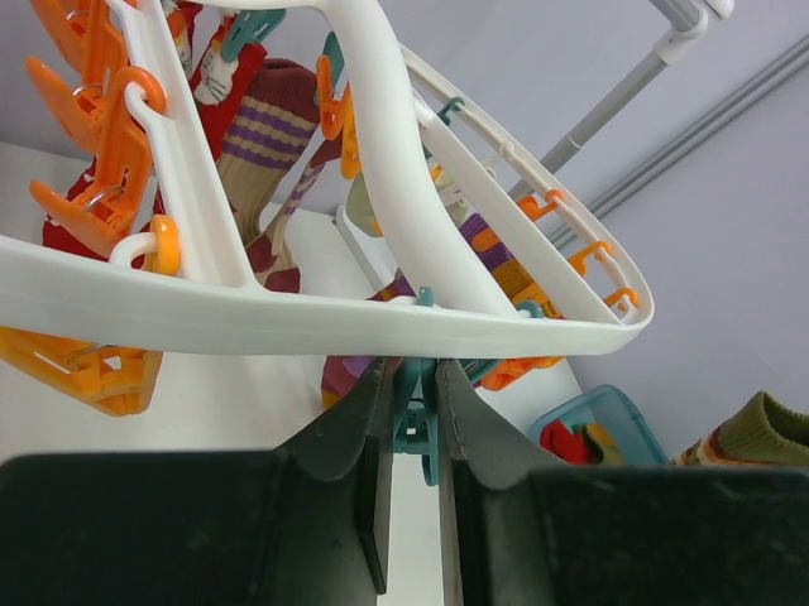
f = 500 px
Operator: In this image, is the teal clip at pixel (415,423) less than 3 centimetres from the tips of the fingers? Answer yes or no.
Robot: yes
